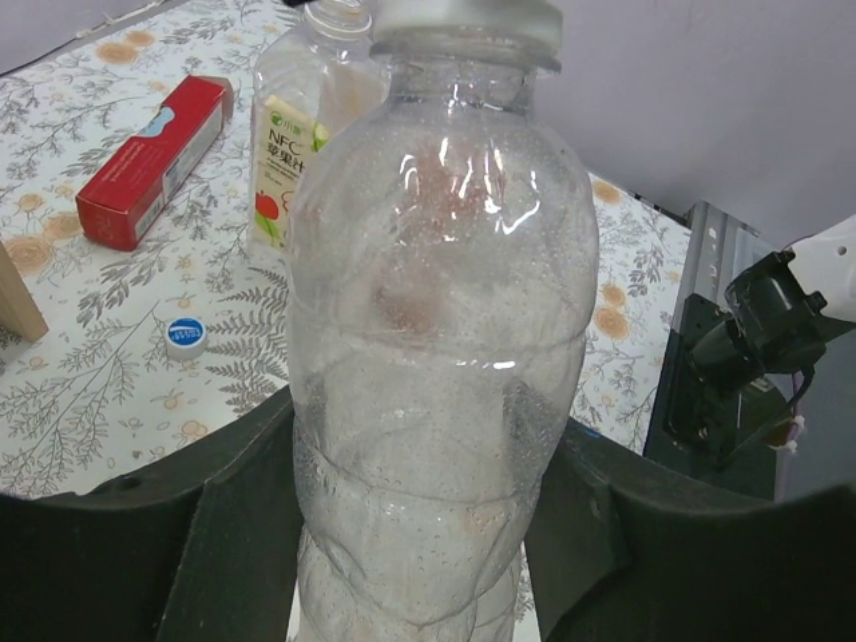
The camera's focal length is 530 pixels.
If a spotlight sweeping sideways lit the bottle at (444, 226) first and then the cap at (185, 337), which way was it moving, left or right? left
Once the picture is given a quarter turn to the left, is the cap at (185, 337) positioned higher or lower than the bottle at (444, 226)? lower
